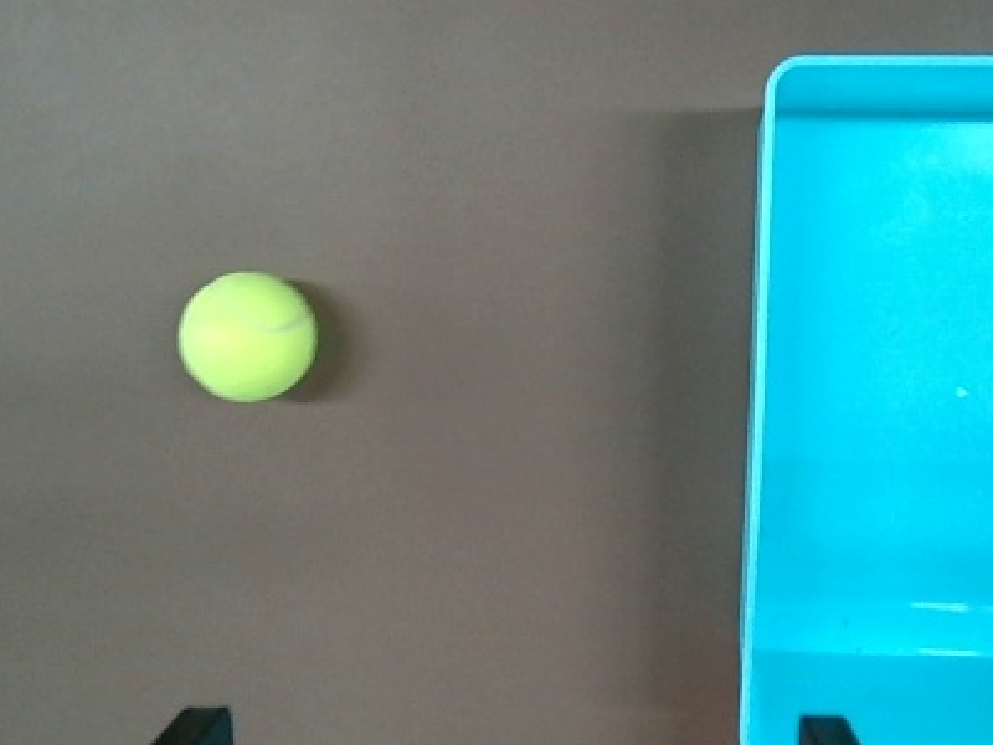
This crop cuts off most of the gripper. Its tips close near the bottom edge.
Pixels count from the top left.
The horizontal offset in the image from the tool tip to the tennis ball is 6.1 inches to the left.
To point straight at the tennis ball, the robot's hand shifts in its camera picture up.
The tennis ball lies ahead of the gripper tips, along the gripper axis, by 12.7 inches.
